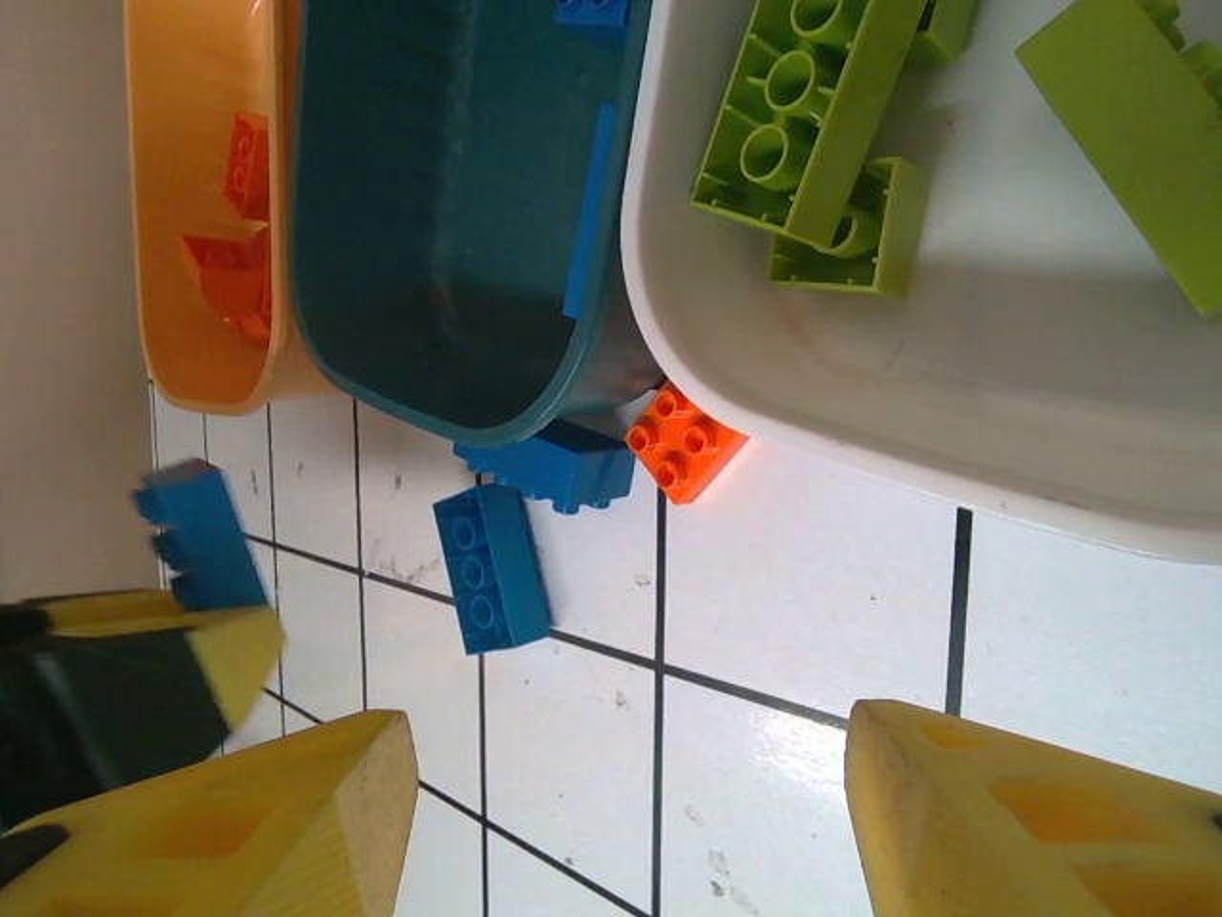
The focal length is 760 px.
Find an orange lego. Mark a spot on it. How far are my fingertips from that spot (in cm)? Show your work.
Where the fingertips would meet: pixel (627, 745), depth ≈ 9.3 cm
Orange lego: pixel (676, 440), depth ≈ 24.3 cm
Ahead = object depth − fingertip depth = 24.3 − 9.3 = 15.0 cm
Right of the fingertips ≈ 1.9 cm
Down from the fingertips ≈ -4.3 cm
Straight-line distance = √(ahead² + right² + down²) = √(15.0² + 1.9² + (-4.3)²) = 15.7 cm
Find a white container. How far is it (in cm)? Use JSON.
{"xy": [1037, 386], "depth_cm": 18.2}
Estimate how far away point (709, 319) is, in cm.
19.3
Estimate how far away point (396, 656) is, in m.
0.383
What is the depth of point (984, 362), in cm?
19.0
